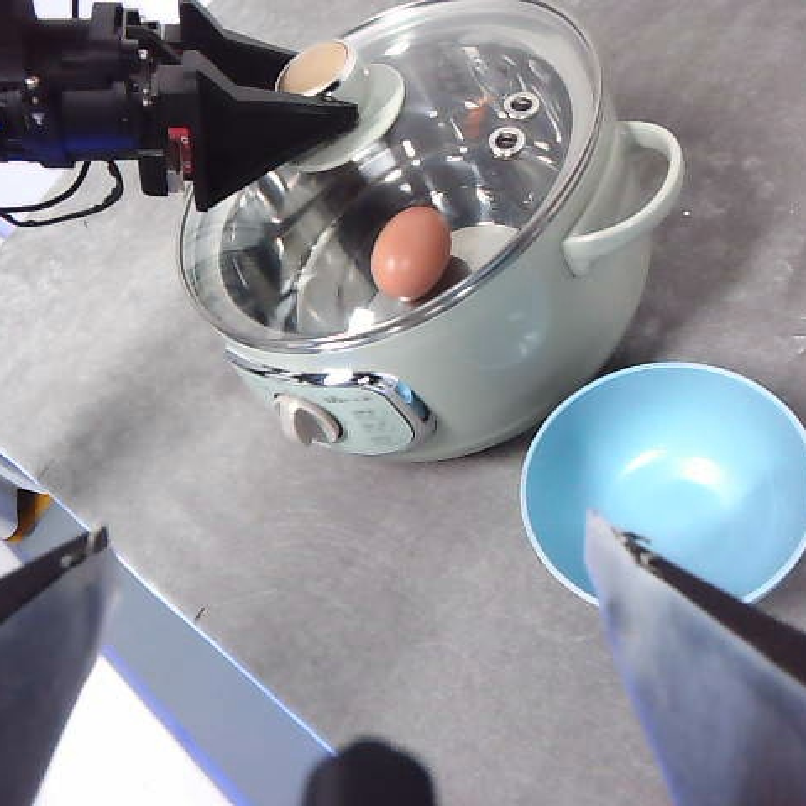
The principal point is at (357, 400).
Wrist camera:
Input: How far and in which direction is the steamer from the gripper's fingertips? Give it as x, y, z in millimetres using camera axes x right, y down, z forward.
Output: (73, -40, 225)
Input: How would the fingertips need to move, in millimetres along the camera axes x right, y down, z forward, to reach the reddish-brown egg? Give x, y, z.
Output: (31, -108, 287)
